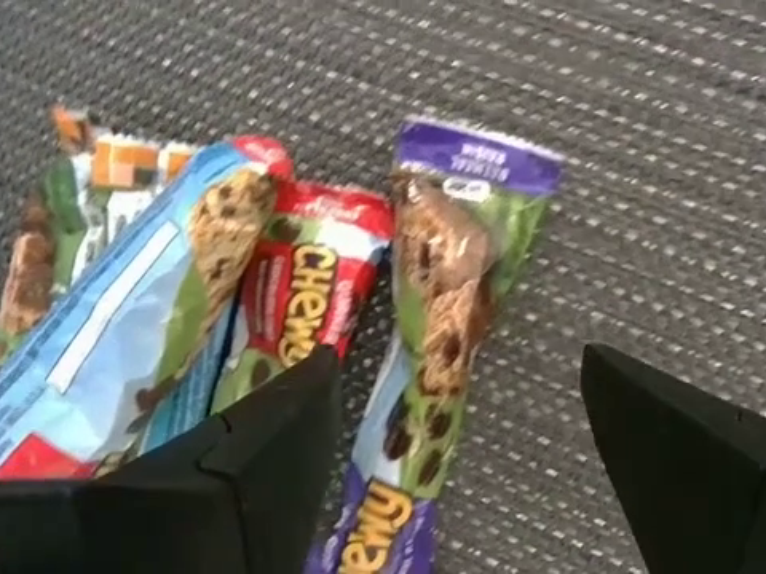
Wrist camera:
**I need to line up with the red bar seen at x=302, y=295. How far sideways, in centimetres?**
My estimate is 4.1 centimetres left.

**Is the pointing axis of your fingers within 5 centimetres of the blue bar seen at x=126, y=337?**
no

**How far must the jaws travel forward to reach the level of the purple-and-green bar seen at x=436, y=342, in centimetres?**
About 0.8 centimetres, forward only.

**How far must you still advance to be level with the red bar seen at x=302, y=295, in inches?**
About 1.0 inches along the axis.

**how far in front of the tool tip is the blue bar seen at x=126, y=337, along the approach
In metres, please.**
About 0.008 metres, forward only.

